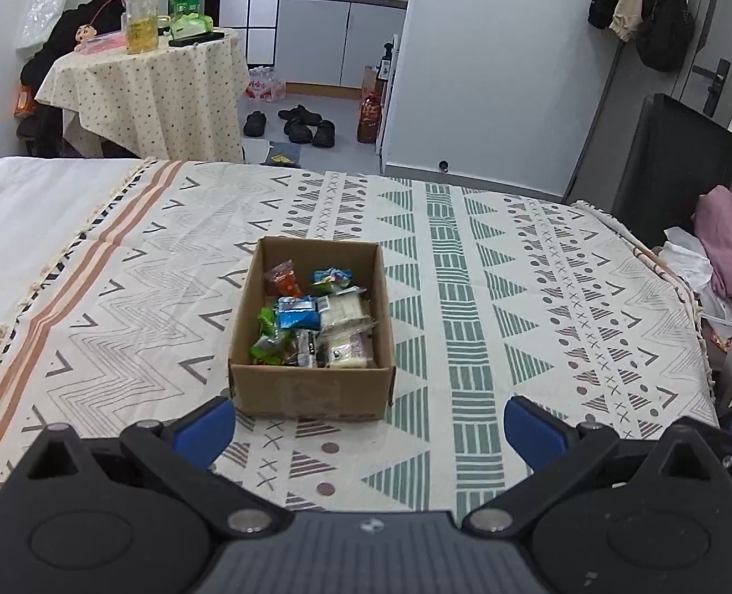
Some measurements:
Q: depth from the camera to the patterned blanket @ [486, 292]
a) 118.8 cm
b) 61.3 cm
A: b) 61.3 cm
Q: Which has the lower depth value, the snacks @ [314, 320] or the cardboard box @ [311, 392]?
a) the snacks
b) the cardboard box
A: b) the cardboard box
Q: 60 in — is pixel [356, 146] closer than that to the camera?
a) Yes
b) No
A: b) No
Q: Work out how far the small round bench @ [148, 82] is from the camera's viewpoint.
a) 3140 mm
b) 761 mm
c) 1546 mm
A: b) 761 mm
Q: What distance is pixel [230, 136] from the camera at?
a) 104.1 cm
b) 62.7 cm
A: a) 104.1 cm
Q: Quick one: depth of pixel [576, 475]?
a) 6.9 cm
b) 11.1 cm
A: a) 6.9 cm
